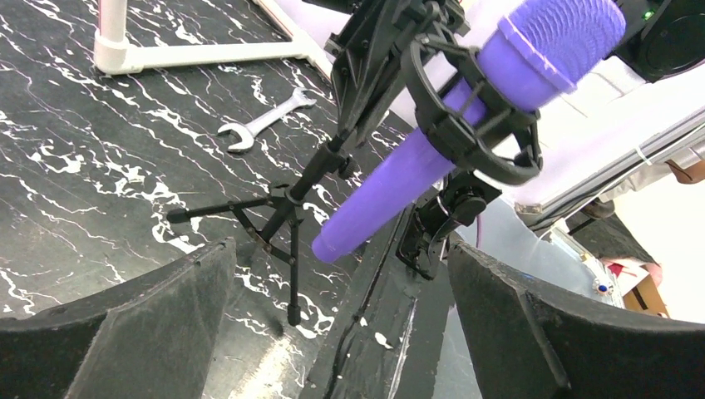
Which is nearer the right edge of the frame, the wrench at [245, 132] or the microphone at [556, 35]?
The microphone.
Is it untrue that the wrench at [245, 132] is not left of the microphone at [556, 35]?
Yes.
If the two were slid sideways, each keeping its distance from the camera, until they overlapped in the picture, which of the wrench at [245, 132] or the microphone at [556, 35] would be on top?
The microphone.
